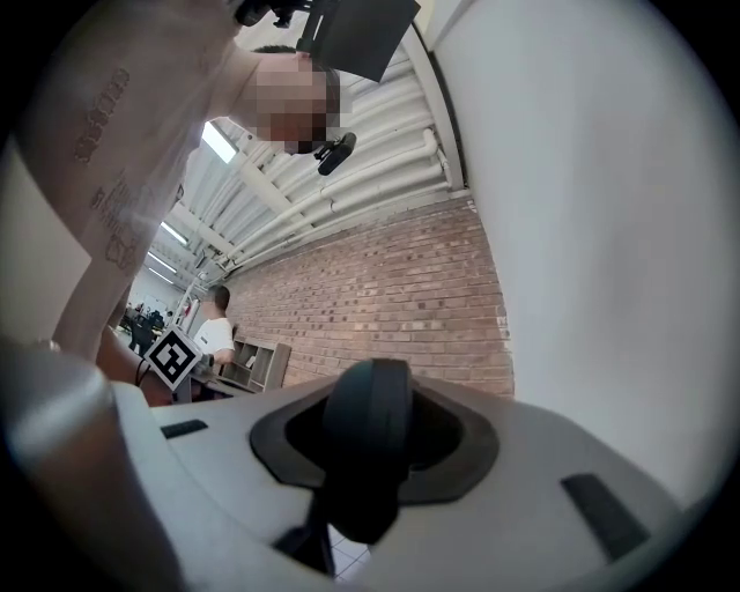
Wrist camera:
Of the point at column 495, row 283 and the point at column 364, row 189, the one with the larger depth is the point at column 364, row 189.
Between the point at column 512, row 190 and the point at column 281, row 303, the greater distance from the camera belongs to the point at column 281, row 303.
The real-world distance between the point at column 364, row 189 and the point at column 495, row 283 is approximately 1.201m.
The distance from the camera to the point at column 466, row 296 is 0.853m.
